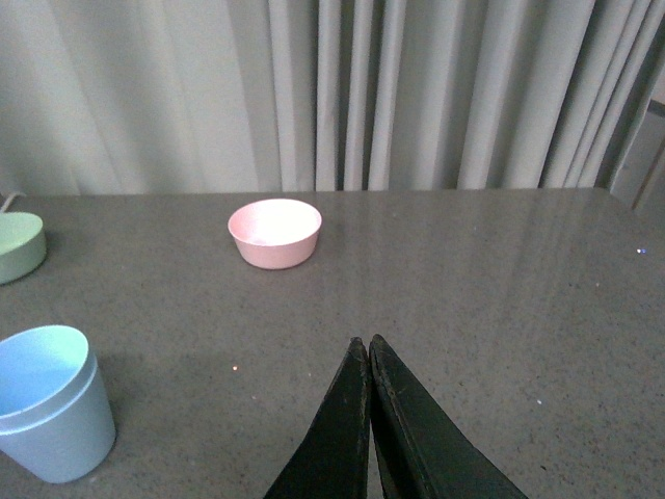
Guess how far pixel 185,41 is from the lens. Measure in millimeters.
568 mm.
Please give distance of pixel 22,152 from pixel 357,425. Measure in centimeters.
approx 81.4 cm
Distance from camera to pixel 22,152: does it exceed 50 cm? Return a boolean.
True
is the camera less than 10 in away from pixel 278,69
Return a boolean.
False
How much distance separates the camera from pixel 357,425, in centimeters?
I'd say 6.9 cm.
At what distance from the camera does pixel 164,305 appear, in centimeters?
Somewhere near 46.0 cm.
